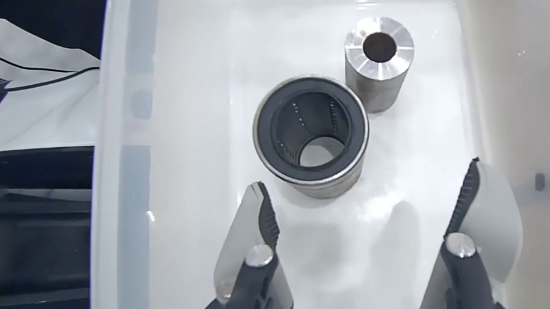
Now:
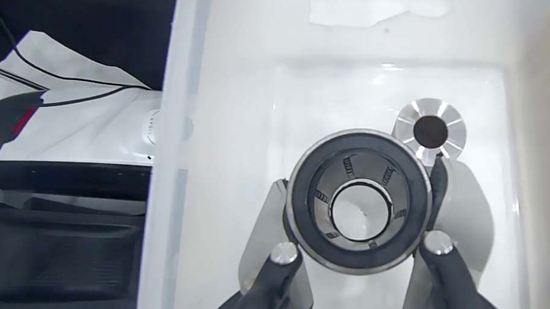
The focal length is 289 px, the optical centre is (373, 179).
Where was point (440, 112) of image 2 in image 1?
[386, 28]
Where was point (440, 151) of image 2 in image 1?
[390, 65]
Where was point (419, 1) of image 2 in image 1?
out of view
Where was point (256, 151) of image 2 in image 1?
[218, 93]
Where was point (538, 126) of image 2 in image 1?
[489, 48]
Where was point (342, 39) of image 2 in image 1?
out of view
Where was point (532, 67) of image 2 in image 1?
out of view
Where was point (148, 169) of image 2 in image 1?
hidden
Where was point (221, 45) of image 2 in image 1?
out of view
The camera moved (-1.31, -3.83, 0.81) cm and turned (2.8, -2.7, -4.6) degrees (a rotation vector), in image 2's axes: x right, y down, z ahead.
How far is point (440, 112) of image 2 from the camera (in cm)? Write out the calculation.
Same point in image 1: (386, 28)
Lens distortion: small
Corrected for the turn = (386, 28) rotated by (-2.8, 2.7, 4.6) degrees = (410, 47)
Shift in y = 47 − 112 = -65 px
Pixels from centre = 47 − 179 = -132 px
Depth = (focal length × move down − pixels from centre × move ahead) / shift = (289 × (-3.83) − (-132) × 0.81) / (-65) = (-1106.87 − (-106.92)) / (-65) = -999.95 / (-65) = 15.4 cm
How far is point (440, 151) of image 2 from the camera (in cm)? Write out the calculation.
Same point in image 1: (390, 65)
Lens distortion: small
Corrected for the turn = (390, 65) rotated by (-2.8, 2.7, 4.6) degrees = (412, 83)
Shift in y = 83 − 151 = -68 px
Pixels from centre = 83 − 179 = -96 px
Depth = (focal length × move down − pixels from centre × move ahead) / shift = (289 × (-3.83) − (-96) × 0.81) / (-68) = (-1106.87 − (-77.76)) / (-68) = -1029.11 / (-68) = 15.1 cm
